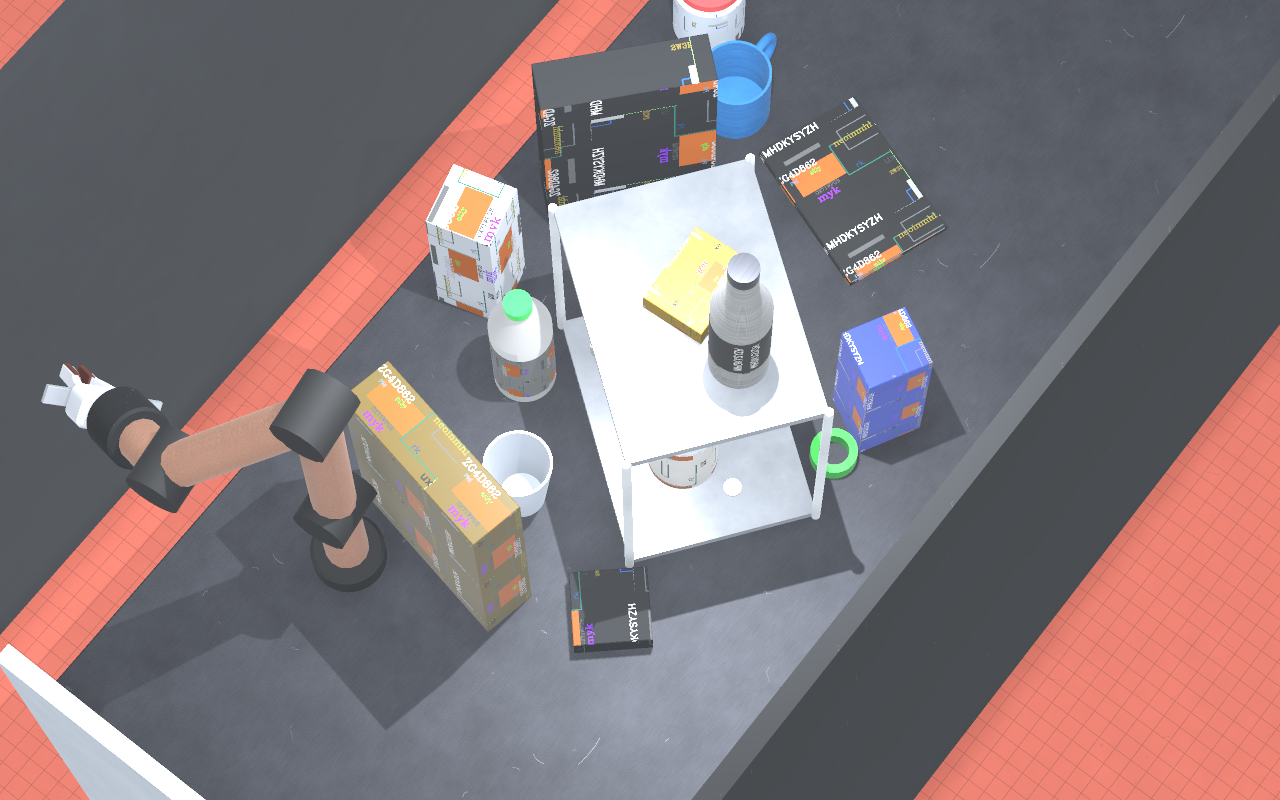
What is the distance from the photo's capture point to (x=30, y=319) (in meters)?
3.800

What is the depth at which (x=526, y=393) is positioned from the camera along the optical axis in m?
3.558

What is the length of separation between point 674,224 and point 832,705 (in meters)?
0.542

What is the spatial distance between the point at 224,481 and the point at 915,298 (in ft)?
3.854

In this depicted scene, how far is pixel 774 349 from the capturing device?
3.264 m

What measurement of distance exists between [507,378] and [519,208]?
229 mm

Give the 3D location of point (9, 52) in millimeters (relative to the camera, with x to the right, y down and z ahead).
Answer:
(-869, -479, 4632)

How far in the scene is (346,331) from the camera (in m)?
4.484

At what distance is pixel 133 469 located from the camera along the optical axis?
3.261 m

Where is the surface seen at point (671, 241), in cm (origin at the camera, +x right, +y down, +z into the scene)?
(3.1, -15.6, 330.5)

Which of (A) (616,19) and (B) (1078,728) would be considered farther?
(A) (616,19)

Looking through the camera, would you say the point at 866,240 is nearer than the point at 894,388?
No

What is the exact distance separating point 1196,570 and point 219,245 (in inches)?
52.12

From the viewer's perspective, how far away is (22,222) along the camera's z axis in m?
3.622

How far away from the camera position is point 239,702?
346.9 cm

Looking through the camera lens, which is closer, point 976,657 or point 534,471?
point 534,471

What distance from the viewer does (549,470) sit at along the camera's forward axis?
345.1 centimetres
